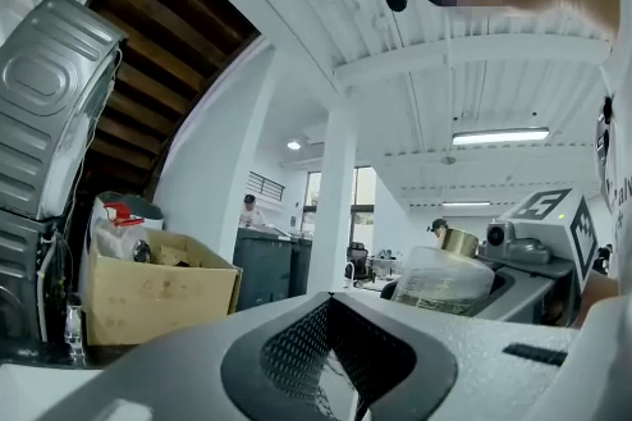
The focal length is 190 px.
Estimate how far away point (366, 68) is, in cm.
147.0
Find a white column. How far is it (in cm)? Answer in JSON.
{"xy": [328, 261], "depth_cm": 153.0}
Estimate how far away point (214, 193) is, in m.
1.041
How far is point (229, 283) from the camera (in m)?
0.691
